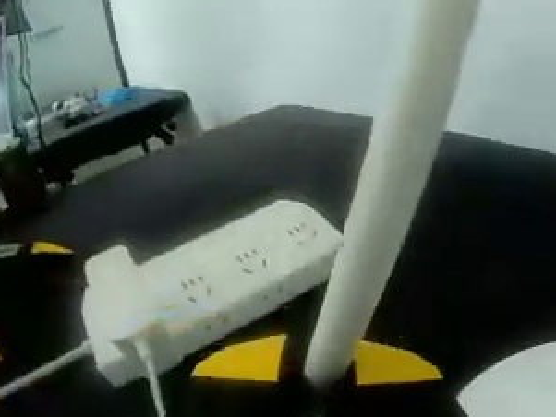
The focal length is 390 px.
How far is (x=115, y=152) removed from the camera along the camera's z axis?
4.361 ft

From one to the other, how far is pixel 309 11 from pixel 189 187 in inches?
15.17

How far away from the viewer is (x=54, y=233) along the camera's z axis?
0.483 m

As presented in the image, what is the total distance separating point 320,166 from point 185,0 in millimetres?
902

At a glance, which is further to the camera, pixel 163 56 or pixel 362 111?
pixel 163 56

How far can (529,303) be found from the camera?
8.27 inches

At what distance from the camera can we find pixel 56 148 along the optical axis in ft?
3.943

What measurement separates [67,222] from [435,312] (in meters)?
0.490

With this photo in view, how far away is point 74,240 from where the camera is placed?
449 mm

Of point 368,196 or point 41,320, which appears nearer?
point 368,196

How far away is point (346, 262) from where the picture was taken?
2.75 inches

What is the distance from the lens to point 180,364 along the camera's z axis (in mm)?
242

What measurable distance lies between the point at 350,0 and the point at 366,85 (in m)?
0.144

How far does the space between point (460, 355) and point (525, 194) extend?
198 millimetres

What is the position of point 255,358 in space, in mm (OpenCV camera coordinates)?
(-6, 39, 96)

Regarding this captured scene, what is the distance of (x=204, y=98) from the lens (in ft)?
4.123

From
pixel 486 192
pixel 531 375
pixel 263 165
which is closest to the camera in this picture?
pixel 531 375

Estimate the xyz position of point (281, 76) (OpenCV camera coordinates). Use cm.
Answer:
(0.5, -28.4, 80.7)

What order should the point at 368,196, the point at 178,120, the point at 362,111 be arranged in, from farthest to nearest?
the point at 178,120
the point at 362,111
the point at 368,196

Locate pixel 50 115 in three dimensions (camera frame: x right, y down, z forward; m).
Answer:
(-1.006, -0.372, 1.468)

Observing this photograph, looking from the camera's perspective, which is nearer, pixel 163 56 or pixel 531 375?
pixel 531 375

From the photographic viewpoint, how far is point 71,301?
1.094ft

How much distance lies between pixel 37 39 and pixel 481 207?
2691 mm
